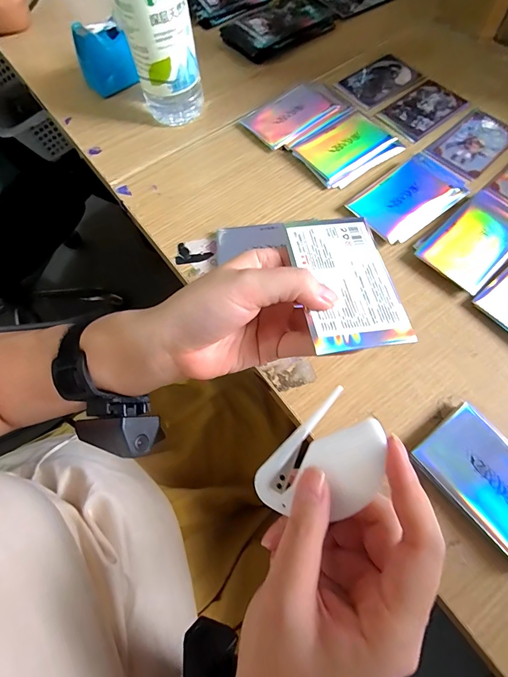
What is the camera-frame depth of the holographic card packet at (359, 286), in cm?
21.1
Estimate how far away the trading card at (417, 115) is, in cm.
39.2
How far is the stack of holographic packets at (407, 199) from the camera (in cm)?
34.1
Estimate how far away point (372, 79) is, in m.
0.41
